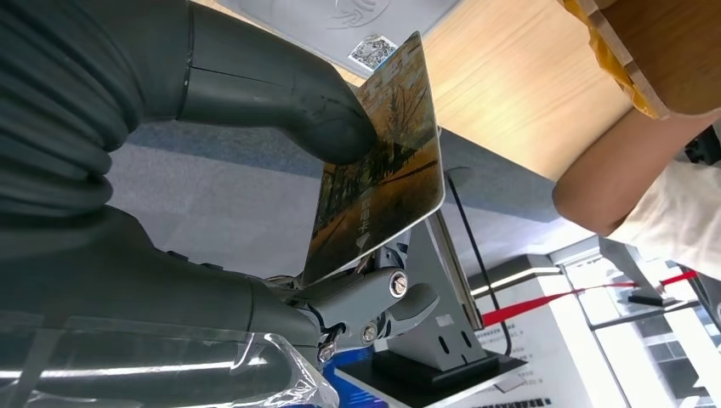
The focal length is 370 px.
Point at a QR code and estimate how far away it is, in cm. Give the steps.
Location: (377, 47)
Edge pixels: (359, 64), (386, 37)
Apparent size = sqrt((386 - 359)^2 + (64 - 37)^2) = 38 px
Actual size: about 2.1 cm
Depth = focal length * actual size / apparent size = 370 * 2.1 / 38 = 20.4 cm
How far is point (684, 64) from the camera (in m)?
0.137
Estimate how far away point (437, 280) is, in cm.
108.5
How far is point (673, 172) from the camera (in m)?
0.468
